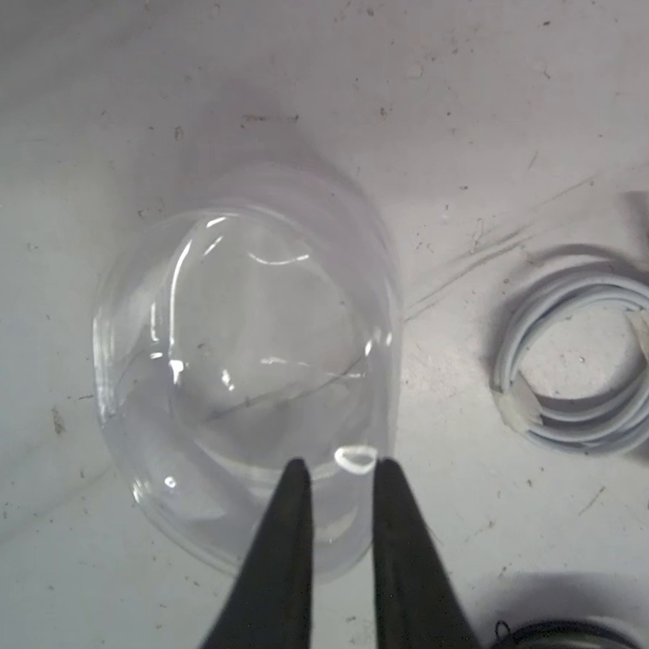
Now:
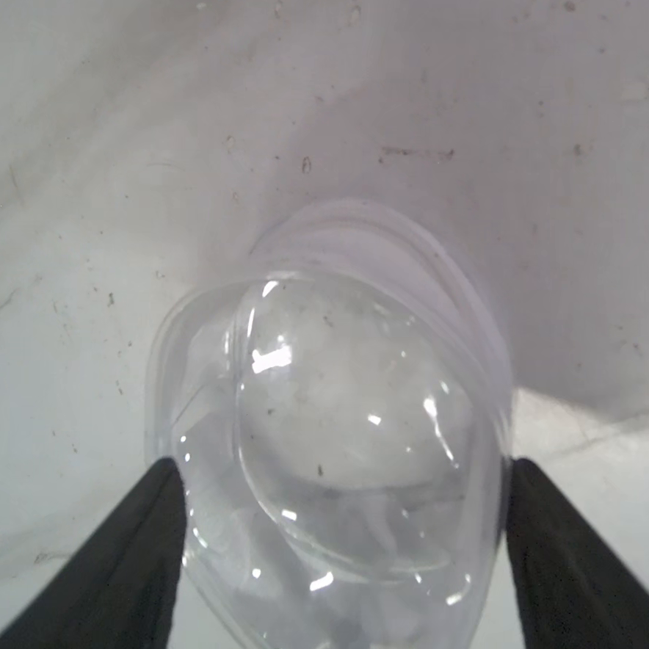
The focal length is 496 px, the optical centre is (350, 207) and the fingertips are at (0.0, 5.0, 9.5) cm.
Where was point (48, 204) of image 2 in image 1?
out of view
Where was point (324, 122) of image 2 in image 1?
[193, 97]
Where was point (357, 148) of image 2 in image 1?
[223, 117]
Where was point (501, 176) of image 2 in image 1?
[334, 133]
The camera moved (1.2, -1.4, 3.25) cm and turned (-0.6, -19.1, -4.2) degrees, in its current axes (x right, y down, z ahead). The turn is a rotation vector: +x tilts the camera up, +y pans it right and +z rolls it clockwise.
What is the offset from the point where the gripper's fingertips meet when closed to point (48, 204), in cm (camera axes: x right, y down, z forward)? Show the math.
Same point in image 1: out of view, so can't triangulate
Depth by eye ≈ 15.3 cm
Right of the camera = (x − centre x) × depth ÷ focal length = (48 − 350) × 15.3 ÷ 496 = -9.3 cm
Down from the camera = (y − centre y) × depth ÷ focal length = (204 − 207) × 15.3 ÷ 496 = -0.1 cm
From the fingertips = (right, down, depth) − fingertips = (-9.3, -0.1, 15.3) − (0.0, 5.0, 9.5) = (-9.3, -5.1, 5.8) cm
Between the fingers? no
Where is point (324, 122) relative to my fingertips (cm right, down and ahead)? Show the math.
Same point in image 1: (193, 97)
Lens distortion: small
With the camera's turn undone = (193, 97) rotated by (0.6, 19.1, 4.2) degrees = (371, 92)
Shift in x = 371 − 324 = 47 px
Pixels from centre = 371 − 350 = 21 px
Depth = (focal length × move right − pixels from centre × move ahead) ÷ shift = (496 × 1.2 − 21 × 3.25) ÷ 47 = (595.2 − 68.25) ÷ 47 = 526.95 ÷ 47 = 11.2 cm
Right of the camera = (x − centre x) × depth ÷ focal length = (324 − 350) × 11.2 ÷ 496 = -0.6 cm
Down from the camera = (y − centre y) × depth ÷ focal length = (122 − 207) × 11.2 ÷ 496 = -1.9 cm
From the fingertips = (right, down, depth) − fingertips = (-0.6, -1.9, 11.2) − (0.0, 5.0, 9.5) = (-0.6, -6.9, 1.7) cm
Between the fingers? no
